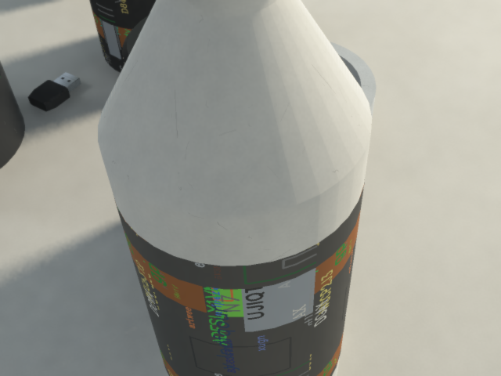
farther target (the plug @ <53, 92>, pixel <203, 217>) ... the plug @ <53, 92>
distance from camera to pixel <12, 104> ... 32.4 cm
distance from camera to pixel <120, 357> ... 24.2 cm
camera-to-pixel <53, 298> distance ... 26.2 cm
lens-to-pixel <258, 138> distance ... 12.4 cm
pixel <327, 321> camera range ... 17.9 cm
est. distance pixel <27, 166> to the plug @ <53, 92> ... 5.5 cm
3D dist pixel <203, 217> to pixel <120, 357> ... 13.5 cm
